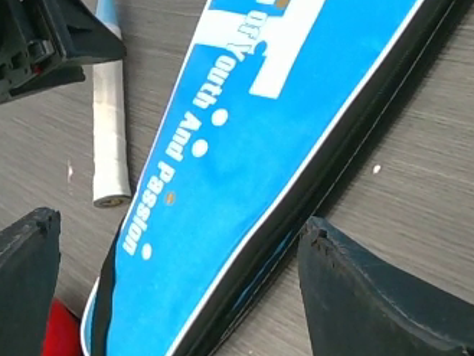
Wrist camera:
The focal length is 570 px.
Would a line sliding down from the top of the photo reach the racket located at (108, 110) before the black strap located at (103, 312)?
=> Yes
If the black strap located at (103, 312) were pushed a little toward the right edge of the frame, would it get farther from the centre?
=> No
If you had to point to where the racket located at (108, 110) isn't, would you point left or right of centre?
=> Right
